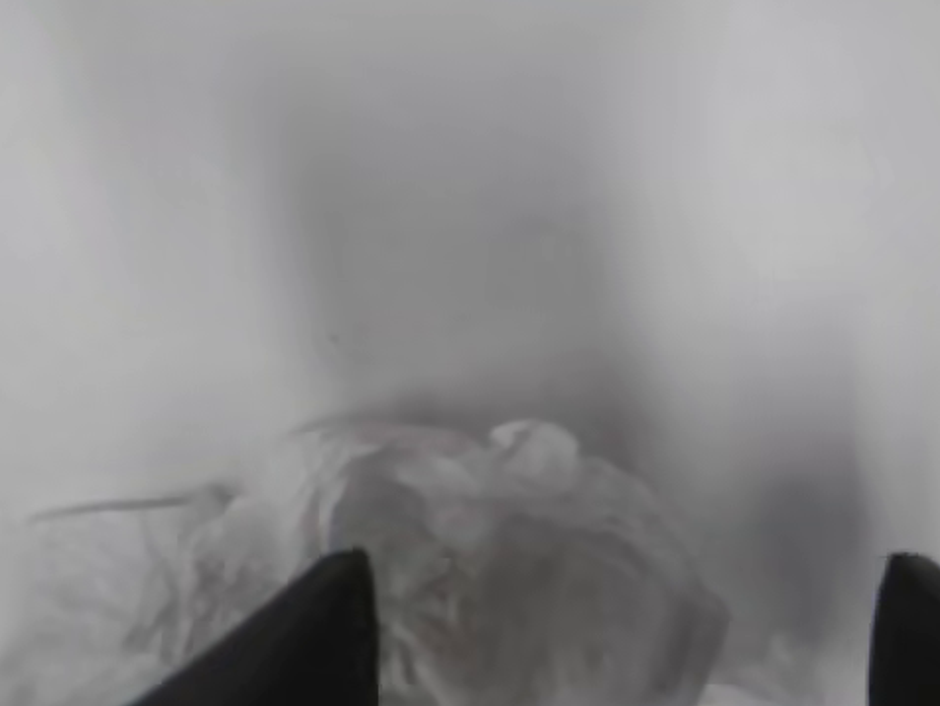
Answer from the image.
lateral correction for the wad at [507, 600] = left
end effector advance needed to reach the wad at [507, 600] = 1.0 in
